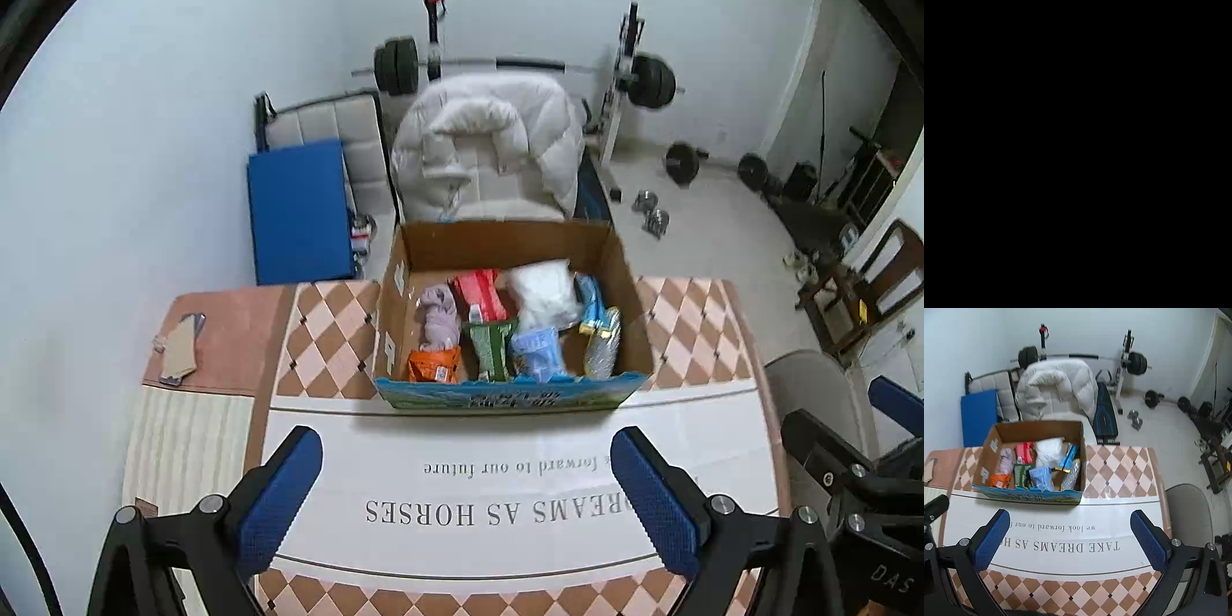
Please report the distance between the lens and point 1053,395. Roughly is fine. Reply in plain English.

Approximately 934 mm.

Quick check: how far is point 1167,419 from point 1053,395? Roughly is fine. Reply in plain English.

Best guess: 1654 mm.

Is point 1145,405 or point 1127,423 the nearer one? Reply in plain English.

Point 1127,423 is the nearer one.

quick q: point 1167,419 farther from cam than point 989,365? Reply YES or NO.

YES.

